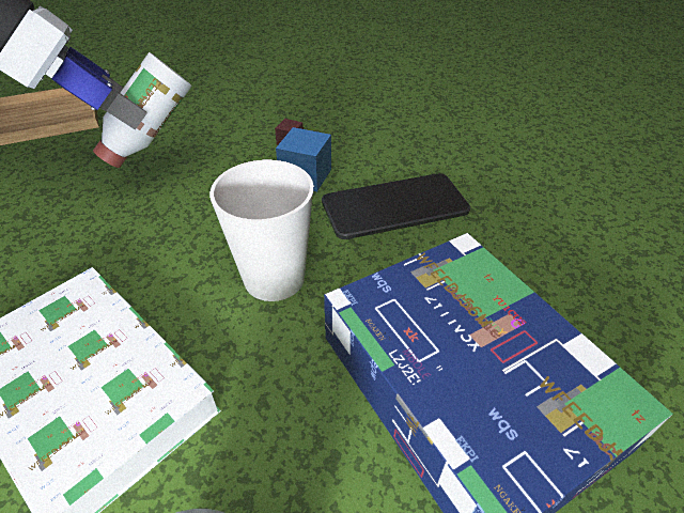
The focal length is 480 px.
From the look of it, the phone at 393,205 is 21 in from the camera.
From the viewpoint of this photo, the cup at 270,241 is 15 in away.
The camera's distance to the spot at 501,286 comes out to 15 in.
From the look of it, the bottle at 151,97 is 19 in from the camera.
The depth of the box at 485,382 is 13 in.
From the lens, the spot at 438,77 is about 31 in away.
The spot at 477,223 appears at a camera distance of 21 in.
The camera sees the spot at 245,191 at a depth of 17 in.
